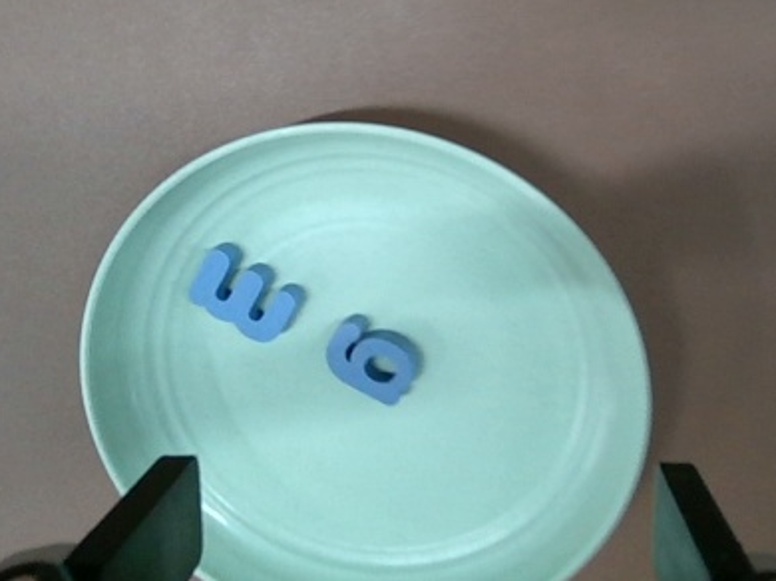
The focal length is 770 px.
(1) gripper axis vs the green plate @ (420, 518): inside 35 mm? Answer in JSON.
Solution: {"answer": false}
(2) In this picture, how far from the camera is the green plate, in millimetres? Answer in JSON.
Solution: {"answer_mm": 303}
